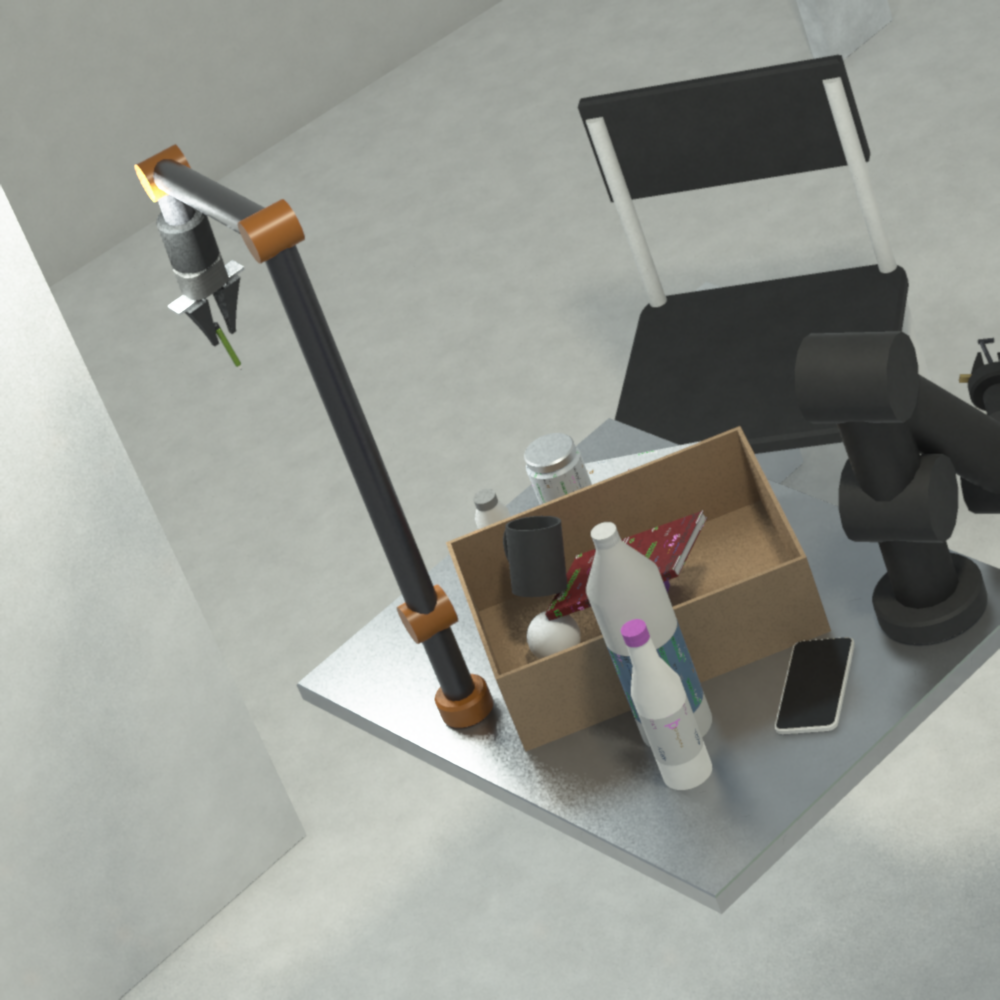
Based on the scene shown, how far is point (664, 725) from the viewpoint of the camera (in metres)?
4.143

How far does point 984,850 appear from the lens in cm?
522.3

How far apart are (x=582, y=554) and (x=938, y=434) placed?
548 millimetres

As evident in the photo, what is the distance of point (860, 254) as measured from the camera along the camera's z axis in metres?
6.507

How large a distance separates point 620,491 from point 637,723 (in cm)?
37.8

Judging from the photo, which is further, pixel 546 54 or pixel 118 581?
pixel 546 54

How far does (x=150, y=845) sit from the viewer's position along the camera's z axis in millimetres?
5502

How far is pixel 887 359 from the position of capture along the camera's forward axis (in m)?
4.035

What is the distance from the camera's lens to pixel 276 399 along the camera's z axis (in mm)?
6729

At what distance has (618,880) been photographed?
5.414 m

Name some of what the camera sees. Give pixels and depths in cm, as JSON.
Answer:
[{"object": "mug", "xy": [535, 556], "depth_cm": 439.9}, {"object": "phone", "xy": [815, 685], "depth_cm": 426.4}]

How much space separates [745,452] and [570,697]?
43.0 cm

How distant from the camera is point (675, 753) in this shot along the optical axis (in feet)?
13.679

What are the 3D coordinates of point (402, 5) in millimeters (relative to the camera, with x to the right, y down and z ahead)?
(-205, -1041, 7528)

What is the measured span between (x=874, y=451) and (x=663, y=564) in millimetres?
346

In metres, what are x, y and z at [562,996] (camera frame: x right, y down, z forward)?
(0.092, 0.730, 5.257)

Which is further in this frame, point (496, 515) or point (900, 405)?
point (496, 515)

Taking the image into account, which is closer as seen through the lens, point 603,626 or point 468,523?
point 603,626
